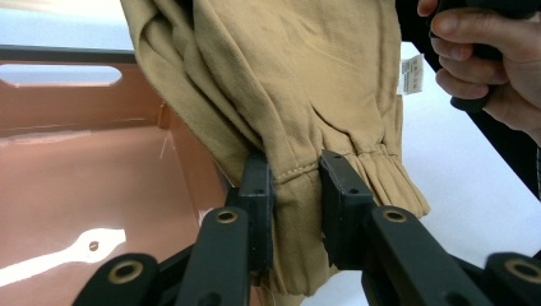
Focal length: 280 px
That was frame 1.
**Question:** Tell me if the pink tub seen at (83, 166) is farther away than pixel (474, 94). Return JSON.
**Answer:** {"estimate": true}

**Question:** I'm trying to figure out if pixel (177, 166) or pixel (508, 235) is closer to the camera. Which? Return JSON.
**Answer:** {"estimate": "pixel (177, 166)"}

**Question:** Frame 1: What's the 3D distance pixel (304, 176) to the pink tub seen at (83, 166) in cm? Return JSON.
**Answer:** {"estimate_cm": 23.7}

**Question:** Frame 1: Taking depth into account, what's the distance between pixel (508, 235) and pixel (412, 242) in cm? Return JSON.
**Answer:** {"estimate_cm": 56.1}

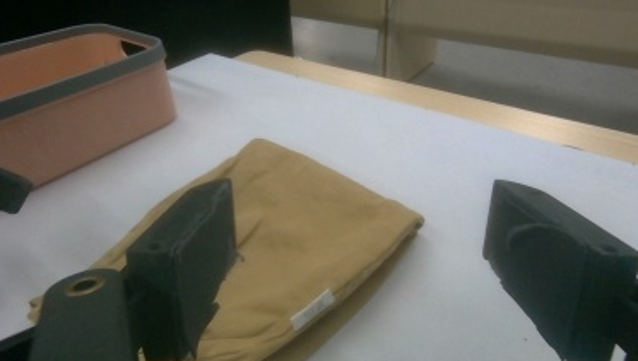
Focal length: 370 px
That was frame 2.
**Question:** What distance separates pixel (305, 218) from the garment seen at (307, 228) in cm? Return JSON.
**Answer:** {"estimate_cm": 1.1}

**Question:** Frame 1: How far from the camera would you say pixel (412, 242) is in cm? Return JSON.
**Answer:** {"estimate_cm": 6.1}

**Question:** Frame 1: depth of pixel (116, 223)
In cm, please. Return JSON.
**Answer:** {"estimate_cm": 24.0}

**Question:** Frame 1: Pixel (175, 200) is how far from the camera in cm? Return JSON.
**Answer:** {"estimate_cm": 26.9}

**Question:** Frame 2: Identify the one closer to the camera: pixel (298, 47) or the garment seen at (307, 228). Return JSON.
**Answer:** {"estimate": "garment seen at (307, 228)"}

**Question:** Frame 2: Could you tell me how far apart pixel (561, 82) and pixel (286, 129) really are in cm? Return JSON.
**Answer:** {"estimate_cm": 210.1}

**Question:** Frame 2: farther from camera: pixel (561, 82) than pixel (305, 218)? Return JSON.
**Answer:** {"estimate": true}

